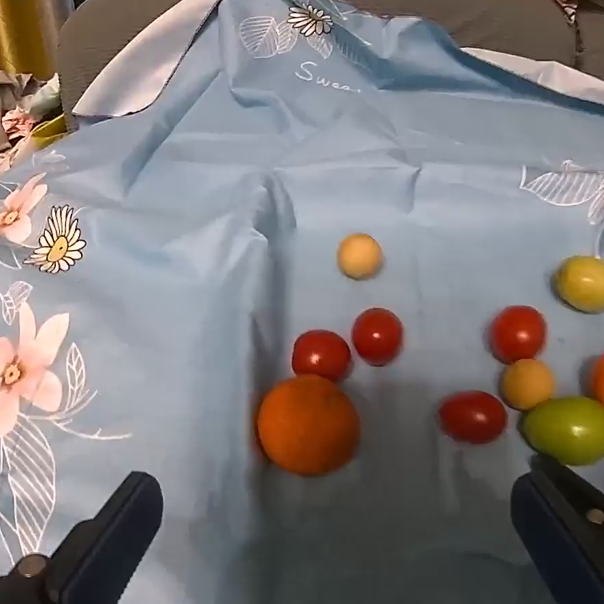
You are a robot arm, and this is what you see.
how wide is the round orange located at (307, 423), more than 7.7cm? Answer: No.
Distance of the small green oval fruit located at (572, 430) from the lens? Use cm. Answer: 16
